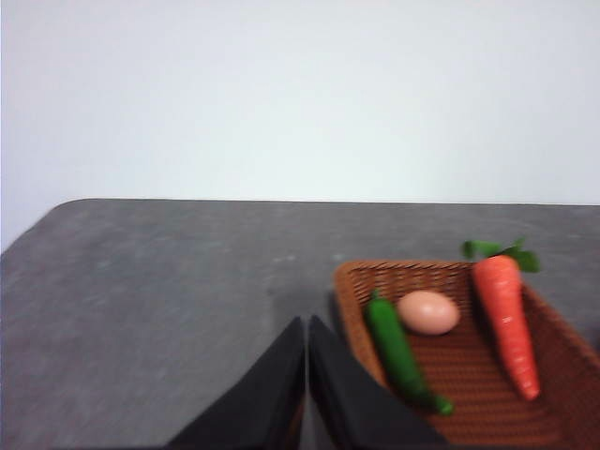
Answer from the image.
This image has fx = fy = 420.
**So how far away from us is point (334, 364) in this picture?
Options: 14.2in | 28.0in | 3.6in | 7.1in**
3.6in

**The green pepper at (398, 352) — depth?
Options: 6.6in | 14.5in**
14.5in

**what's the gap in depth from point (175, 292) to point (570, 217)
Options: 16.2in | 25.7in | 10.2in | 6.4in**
10.2in

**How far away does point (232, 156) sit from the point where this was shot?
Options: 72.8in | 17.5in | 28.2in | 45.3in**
28.2in

